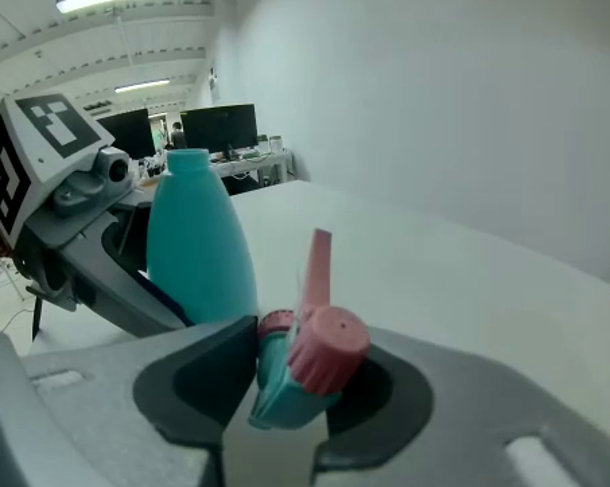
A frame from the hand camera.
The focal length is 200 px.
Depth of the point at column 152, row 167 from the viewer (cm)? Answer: 107.0
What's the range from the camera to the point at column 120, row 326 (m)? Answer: 0.086
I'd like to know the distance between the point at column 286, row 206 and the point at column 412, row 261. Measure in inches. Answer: 11.1
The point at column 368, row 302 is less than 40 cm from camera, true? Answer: yes
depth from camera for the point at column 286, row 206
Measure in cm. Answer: 43.4
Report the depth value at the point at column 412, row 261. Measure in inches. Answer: 9.4
